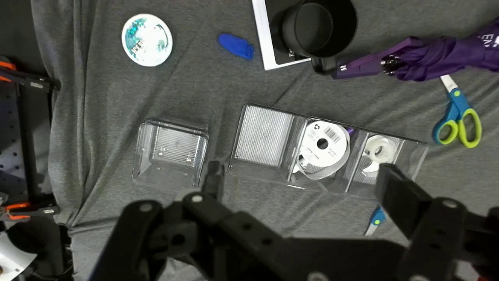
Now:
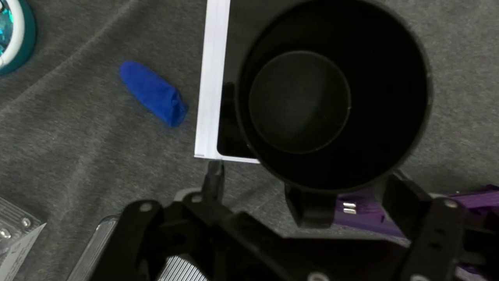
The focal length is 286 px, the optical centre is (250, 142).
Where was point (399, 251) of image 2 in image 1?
on the gripper
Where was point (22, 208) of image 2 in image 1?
[194, 122]
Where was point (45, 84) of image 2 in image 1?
[185, 59]
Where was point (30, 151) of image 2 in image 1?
[188, 94]
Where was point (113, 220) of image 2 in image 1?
[236, 114]
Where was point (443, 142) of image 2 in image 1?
[382, 22]
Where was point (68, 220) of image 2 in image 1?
[215, 121]
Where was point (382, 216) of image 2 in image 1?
[359, 68]
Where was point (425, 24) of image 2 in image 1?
out of view
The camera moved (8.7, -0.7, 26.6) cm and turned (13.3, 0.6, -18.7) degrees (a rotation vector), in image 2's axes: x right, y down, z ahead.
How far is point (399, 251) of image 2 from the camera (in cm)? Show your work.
Match in image 1: it moves with the camera, so can't triangulate
Depth by eye ≈ 9.0 cm
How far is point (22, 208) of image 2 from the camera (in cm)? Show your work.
Match in image 1: (194, 122)
Lens distortion: small
With the camera's turn undone = (194, 122) rotated by (-13.3, -0.6, 18.7) degrees = (189, 170)
Disparity in x = 189 − 22 = 167 px
Pixels from centre = 189 − 250 = -61 px
Depth = (focal length × move right − pixels from centre × move ahead) / disparity = (286 × 8.7 − (-61) × 26.6) / 167 = (2488.2 − (-1622.6)) / 167 = 4110.8 / 167 = 24.6 cm
